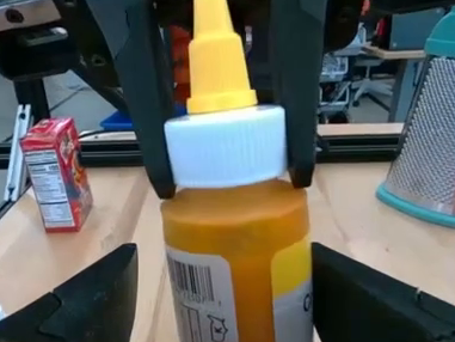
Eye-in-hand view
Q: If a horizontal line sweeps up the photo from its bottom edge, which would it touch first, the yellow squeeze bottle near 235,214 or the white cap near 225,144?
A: the yellow squeeze bottle
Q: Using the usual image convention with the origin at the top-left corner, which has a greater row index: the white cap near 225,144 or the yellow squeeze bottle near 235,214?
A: the yellow squeeze bottle
